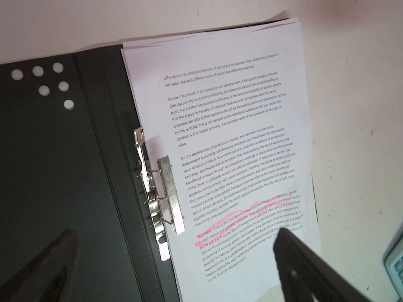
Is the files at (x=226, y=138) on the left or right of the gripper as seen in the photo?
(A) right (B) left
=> (A) right
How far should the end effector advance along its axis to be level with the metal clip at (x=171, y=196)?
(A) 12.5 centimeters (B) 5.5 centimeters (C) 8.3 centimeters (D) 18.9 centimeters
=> (C) 8.3 centimeters
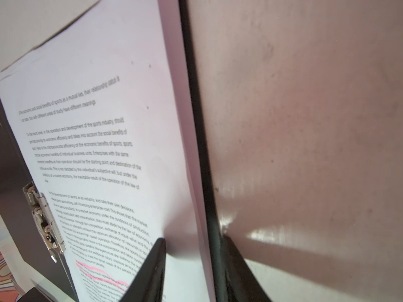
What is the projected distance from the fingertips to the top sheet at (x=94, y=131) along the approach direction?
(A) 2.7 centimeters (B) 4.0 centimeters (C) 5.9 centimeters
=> (B) 4.0 centimeters
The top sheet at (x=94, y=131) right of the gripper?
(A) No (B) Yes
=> (A) No
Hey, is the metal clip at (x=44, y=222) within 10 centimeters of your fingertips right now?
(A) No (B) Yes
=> (A) No
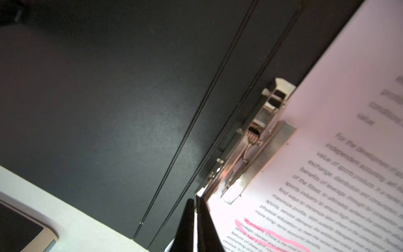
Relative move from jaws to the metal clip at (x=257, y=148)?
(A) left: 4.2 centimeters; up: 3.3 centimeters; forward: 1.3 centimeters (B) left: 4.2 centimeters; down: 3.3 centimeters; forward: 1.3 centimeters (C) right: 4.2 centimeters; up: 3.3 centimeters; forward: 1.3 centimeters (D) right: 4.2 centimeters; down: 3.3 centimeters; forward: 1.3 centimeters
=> (C) right: 4.2 centimeters; up: 3.3 centimeters; forward: 1.3 centimeters
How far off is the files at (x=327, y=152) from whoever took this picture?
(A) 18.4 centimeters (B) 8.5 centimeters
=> (B) 8.5 centimeters
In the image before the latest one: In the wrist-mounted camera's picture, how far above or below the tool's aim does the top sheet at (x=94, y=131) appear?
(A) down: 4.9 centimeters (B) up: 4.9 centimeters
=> (B) up: 4.9 centimeters
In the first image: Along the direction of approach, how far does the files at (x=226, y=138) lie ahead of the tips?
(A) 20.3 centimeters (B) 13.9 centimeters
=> (B) 13.9 centimeters
